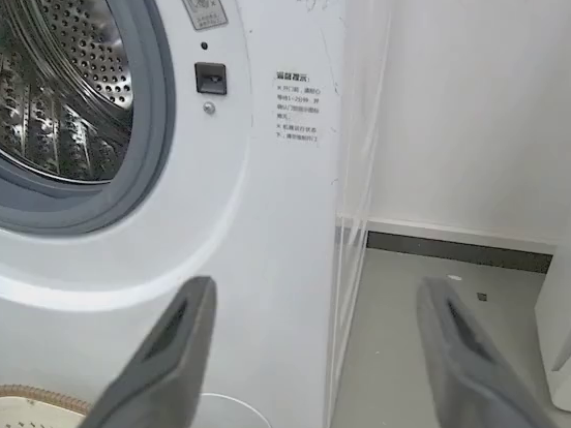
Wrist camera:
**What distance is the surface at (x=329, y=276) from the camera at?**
42.3 cm

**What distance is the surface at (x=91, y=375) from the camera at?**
58.6 cm

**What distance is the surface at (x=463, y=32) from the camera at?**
77.7 cm

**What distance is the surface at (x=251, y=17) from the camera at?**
33.3 cm

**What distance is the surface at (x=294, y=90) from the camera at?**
34.9 cm

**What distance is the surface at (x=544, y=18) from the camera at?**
73.6 cm

